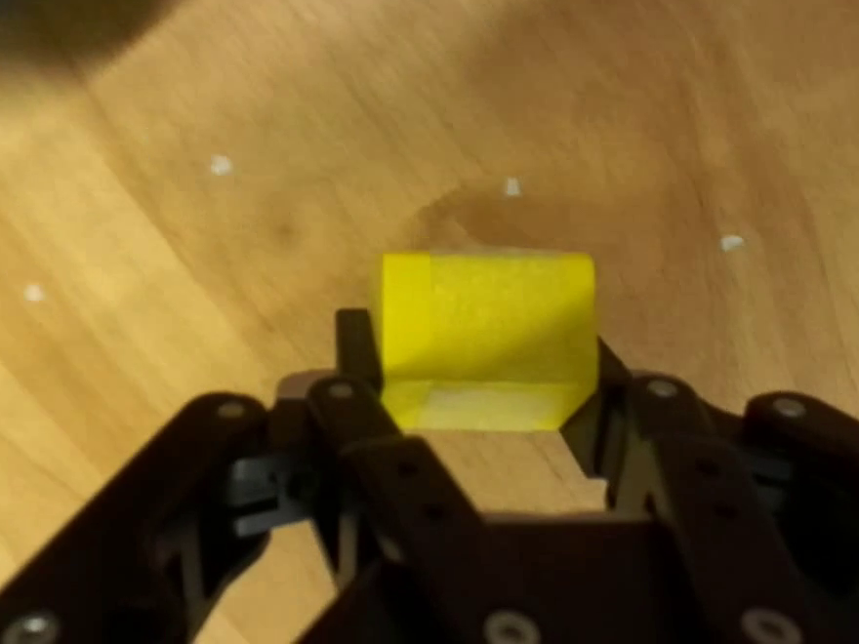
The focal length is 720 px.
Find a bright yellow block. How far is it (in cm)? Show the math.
Position in the image: (487, 316)
Edges: (376, 343), (598, 341)
Size in pixels = √((598 - 376)² + (343 - 341)²) = 222 px
True size ≈ 4.3 cm
Depth = focal length × true size / size in pixels = 720 × 4.3 / 222 = 13.9 cm
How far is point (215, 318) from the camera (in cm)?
22.2
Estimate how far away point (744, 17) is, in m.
0.170
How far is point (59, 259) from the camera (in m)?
0.222
